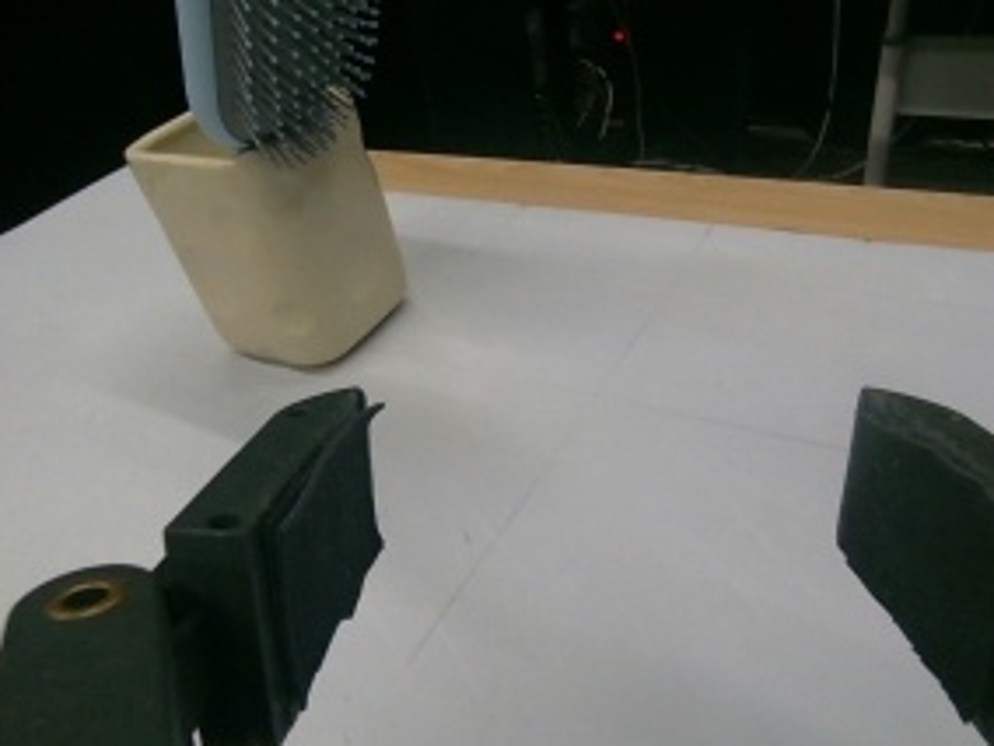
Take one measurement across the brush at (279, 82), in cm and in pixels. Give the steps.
Physical span ≈ 6.5 cm
Edge pixels: (187, 82), (362, 82)
Span in the image = 362 - 187 = 175 px
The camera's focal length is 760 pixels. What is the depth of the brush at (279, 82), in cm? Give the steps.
Distance = focal length · physical span / span in the image = 760 · 6.5 / 175 = 28.2 cm
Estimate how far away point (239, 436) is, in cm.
33.7
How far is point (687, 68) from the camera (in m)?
1.761
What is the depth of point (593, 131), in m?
1.990
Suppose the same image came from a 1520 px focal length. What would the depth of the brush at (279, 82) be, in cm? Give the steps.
Distance = focal length · physical span / span in the image = 1520 · 6.5 / 175 = 56.5 cm
